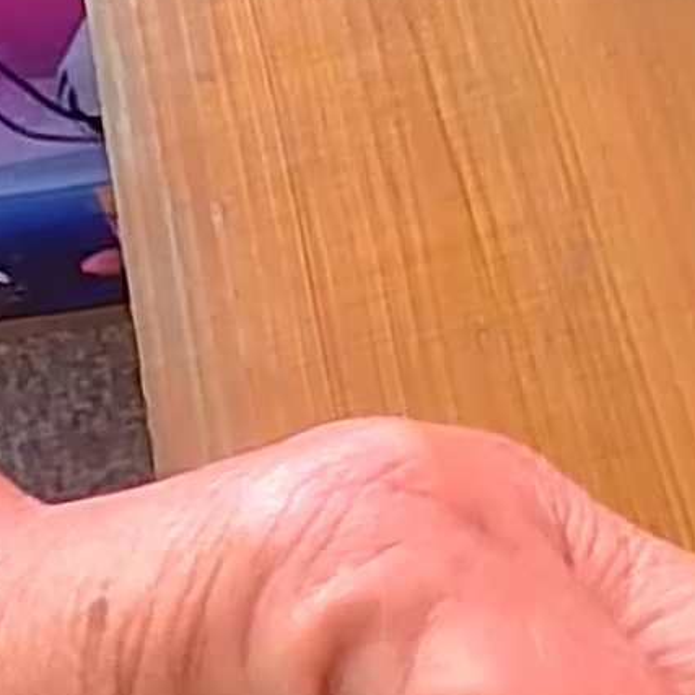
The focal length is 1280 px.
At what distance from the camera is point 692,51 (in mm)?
278

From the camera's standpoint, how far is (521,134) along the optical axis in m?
0.274

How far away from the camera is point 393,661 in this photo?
0.329ft

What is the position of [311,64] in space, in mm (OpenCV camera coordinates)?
(-8, -63, 285)

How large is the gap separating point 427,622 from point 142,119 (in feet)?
0.673

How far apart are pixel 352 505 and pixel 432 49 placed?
7.65 inches

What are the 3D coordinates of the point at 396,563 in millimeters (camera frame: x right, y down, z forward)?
(4, 17, 103)

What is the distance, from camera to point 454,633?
100mm

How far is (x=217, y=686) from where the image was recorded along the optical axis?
104 millimetres

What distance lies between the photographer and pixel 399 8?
0.942 feet

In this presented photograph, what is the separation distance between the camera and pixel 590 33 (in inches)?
11.14

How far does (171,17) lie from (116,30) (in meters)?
0.013

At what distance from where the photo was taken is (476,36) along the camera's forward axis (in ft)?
0.930

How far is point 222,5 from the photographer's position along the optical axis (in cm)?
29.3

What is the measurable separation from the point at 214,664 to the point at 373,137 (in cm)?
18.9

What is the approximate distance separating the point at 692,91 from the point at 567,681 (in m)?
0.202

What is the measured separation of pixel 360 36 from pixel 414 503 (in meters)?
0.198

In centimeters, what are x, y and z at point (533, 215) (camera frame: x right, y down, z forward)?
(3.9, -2.8, 26.6)
